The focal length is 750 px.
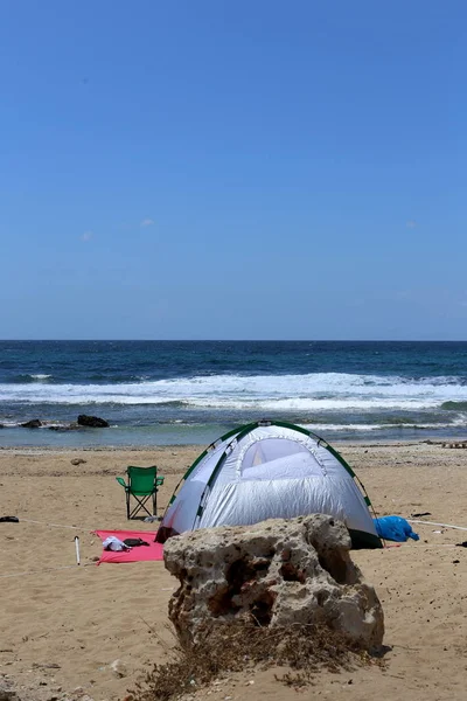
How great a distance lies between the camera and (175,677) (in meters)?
4.21

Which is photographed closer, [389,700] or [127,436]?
[389,700]

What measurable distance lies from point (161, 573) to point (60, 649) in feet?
6.79

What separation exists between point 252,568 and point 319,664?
0.75 meters

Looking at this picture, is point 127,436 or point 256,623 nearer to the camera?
point 256,623

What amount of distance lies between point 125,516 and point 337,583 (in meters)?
6.44

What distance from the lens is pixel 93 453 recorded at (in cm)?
1772

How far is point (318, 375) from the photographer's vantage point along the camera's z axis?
42969 millimetres

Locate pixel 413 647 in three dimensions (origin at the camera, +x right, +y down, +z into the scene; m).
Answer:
(1.18, 1.95, 4.94)

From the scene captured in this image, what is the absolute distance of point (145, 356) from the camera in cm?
6756

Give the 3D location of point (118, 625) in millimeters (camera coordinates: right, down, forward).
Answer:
(-882, 2108, 5770)

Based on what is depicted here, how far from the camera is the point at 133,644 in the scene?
5359mm

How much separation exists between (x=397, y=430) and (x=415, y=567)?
16.2 metres

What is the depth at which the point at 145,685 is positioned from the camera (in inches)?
180

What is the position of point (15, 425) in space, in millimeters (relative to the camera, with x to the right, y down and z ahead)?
(-6813, 2356, 23547)

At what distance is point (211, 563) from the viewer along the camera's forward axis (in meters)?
4.66

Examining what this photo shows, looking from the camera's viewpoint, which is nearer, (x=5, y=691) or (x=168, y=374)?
(x=5, y=691)

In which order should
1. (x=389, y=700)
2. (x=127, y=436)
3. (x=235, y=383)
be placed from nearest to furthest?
1. (x=389, y=700)
2. (x=127, y=436)
3. (x=235, y=383)

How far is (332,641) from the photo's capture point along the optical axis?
4273 mm

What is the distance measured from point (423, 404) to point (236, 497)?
2381 centimetres

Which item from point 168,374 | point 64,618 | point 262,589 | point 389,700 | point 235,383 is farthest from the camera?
point 168,374

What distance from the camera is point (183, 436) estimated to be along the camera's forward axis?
21.5 metres

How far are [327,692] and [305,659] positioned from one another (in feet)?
0.99
